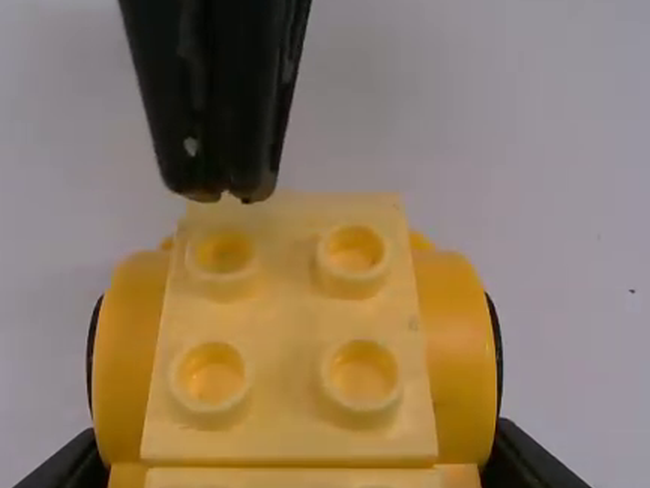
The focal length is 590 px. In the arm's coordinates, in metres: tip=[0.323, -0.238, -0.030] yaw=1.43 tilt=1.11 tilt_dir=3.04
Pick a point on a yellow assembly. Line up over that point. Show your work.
Yellow assembly: at (279, 332)
Spot straight below the gripper: (295, 458)
Offset right in the picture: about 0.001 m
Offset up in the picture: about 0.005 m
Picture right, in the arm's axes = (cos(yaw), sin(yaw)) = (cos(1.43), sin(1.43)) = (0.140, 0.990)
Picture up, in the arm's axes = (-sin(yaw), cos(yaw)) = (-0.990, 0.140)
Move = offset right * picture right + offset up * picture up = 0.001 * (0.140, 0.990) + 0.005 * (-0.990, 0.140) = (-0.005, 0.002) m
New position = tip + move = (0.323, -0.238) + (-0.005, 0.002) = (0.318, -0.236) m
Distance to move = sqrt((-0.005)^2 + 0.002^2) = 0.005 m
Lined up already (within 0.02 m)? 0.005 < 0.02, so yes
